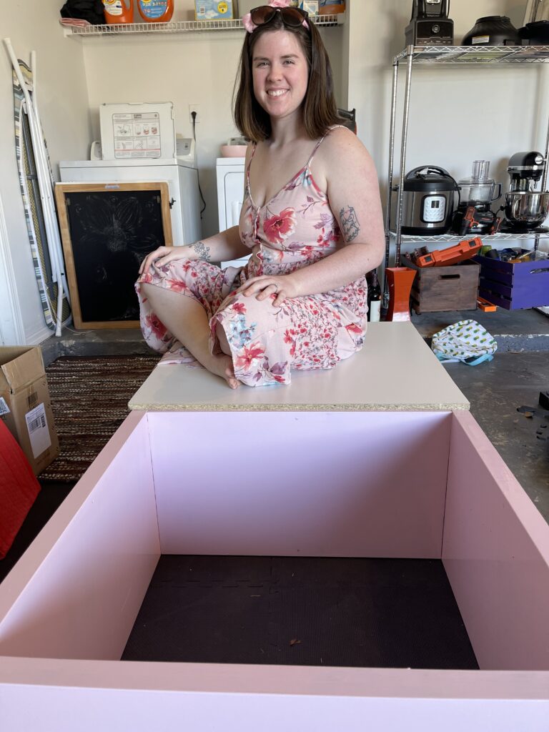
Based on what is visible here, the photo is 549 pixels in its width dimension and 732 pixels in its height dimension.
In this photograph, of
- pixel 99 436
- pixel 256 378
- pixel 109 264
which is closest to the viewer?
pixel 256 378

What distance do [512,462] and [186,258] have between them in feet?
3.87

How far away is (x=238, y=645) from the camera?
107cm

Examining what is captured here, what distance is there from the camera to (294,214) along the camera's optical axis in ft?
4.52

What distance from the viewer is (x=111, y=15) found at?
11.2 feet

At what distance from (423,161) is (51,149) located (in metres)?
2.19

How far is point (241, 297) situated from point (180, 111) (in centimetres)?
312

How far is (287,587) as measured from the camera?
1.20 m

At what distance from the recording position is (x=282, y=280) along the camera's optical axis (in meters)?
1.23

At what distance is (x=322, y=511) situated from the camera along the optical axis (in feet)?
4.09

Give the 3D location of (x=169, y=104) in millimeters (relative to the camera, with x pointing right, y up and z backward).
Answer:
(-613, 1534, -3289)

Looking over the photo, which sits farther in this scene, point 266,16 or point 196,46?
point 196,46

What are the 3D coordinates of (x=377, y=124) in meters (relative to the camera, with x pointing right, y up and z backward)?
(0.61, 1.43, -3.33)

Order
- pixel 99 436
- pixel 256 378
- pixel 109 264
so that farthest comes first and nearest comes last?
pixel 109 264
pixel 99 436
pixel 256 378

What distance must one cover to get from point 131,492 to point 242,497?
26 centimetres

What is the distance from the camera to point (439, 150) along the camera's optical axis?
3391 mm

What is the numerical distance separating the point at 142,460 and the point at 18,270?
2071 mm

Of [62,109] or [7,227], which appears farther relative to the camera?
[62,109]

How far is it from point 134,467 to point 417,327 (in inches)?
87.4

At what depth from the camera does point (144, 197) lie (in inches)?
123

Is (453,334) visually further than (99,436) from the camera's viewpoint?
Yes

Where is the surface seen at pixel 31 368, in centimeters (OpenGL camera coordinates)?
(-75, -1, -174)

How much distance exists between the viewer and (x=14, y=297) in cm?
276
